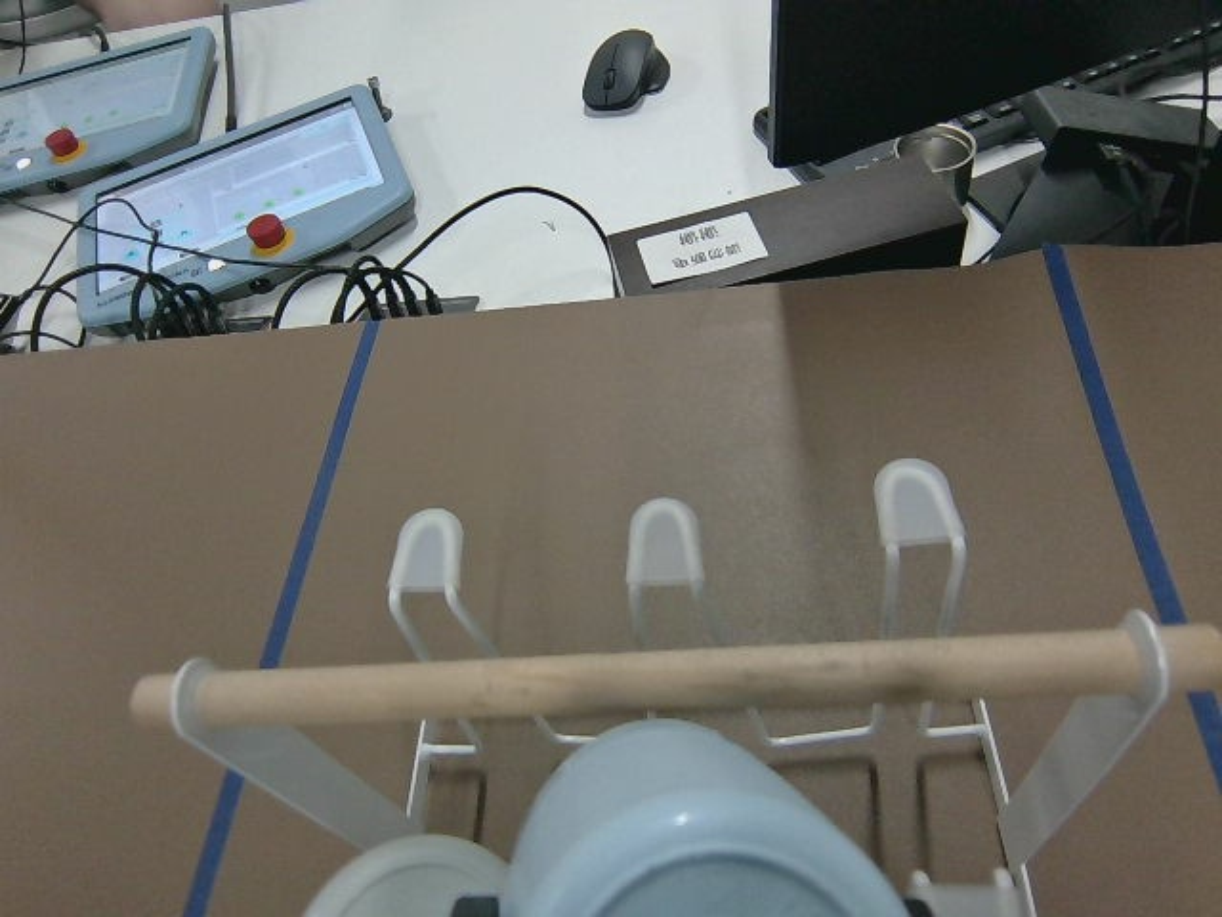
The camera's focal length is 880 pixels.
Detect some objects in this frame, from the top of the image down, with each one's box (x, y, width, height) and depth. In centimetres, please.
1. black monitor: [768, 0, 454, 166], 48.3 cm
2. black keyboard: [953, 19, 269, 132], 69.0 cm
3. black computer mouse: [582, 29, 88, 82], 81.9 cm
4. metal cup: [894, 124, 84, 82], 64.9 cm
5. black box: [609, 159, 357, 135], 58.5 cm
6. white metal rack: [132, 458, 1090, 459], 23.4 cm

